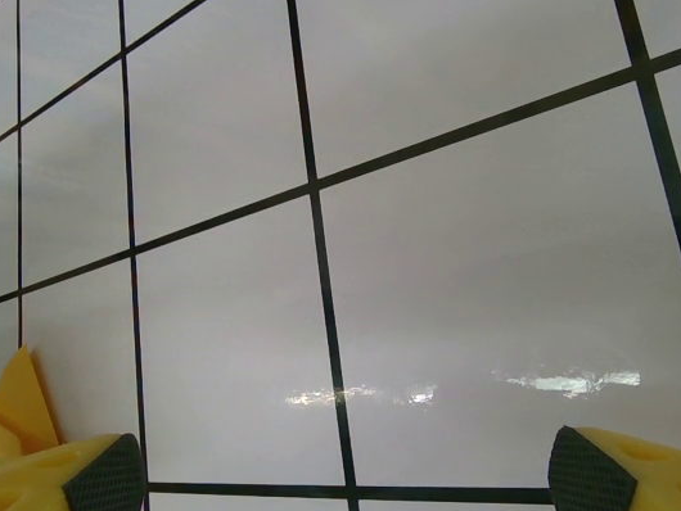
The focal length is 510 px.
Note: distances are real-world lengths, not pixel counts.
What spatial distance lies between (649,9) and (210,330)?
170 millimetres

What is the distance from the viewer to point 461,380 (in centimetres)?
14.1

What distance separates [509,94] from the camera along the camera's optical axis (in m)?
0.14

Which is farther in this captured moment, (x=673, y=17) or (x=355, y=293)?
(x=355, y=293)

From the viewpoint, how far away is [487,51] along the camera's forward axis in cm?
14.9

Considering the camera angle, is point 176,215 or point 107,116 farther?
point 107,116

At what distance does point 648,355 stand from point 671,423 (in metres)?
0.02

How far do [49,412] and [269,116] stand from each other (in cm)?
18.5

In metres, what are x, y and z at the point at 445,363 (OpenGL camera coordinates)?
(0.030, -0.031, -0.144)

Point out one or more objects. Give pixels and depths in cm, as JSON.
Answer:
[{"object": "orange paper", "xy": [14, 407], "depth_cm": 26.2}]

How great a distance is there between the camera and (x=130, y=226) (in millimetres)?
229

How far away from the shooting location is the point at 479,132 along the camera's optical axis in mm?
147

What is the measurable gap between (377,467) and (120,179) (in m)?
0.17

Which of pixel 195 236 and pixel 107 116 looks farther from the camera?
pixel 107 116

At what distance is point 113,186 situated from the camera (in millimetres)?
239

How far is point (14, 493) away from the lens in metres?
0.07

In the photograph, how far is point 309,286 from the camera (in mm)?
172

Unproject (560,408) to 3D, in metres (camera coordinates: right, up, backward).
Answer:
(0.056, -0.039, -0.127)
